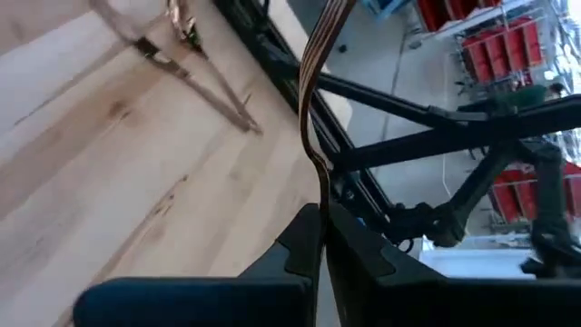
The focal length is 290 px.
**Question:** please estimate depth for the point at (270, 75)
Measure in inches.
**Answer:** Roughly 18.8 inches.

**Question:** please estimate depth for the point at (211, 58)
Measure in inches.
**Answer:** Roughly 15.4 inches.

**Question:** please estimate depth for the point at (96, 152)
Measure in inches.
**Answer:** Roughly 10.5 inches.

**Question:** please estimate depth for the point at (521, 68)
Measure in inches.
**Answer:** Roughly 150.8 inches.

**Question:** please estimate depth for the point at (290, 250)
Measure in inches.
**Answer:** Roughly 2.7 inches.

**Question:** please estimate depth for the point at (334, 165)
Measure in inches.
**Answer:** Roughly 23.3 inches.

